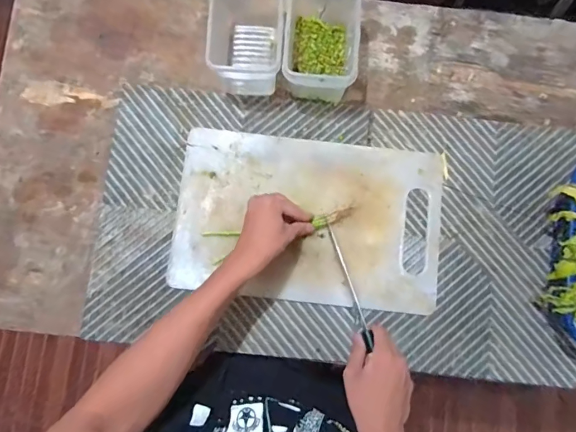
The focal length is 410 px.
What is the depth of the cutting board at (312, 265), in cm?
62.6
